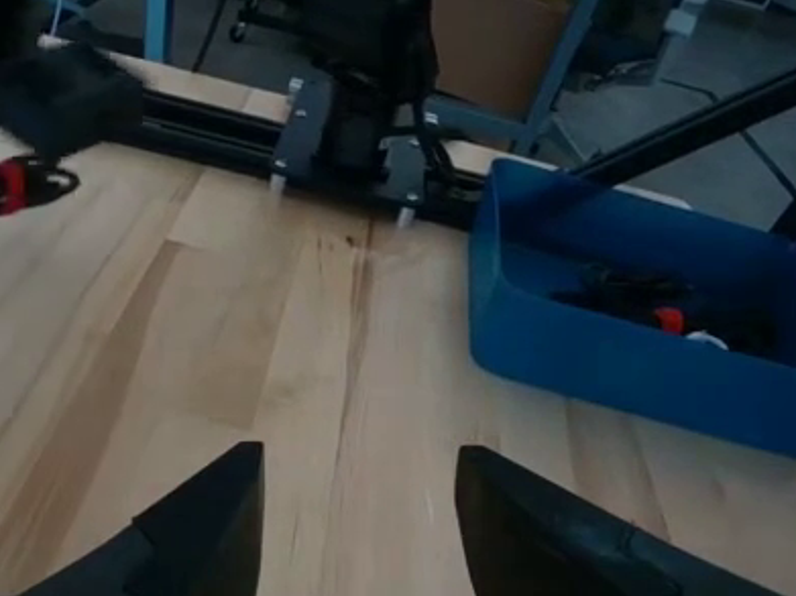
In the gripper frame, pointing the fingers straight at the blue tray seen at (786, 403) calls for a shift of 27.4 centimetres to the right and 9.9 centimetres down.
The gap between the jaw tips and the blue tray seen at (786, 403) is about 39.2 centimetres.
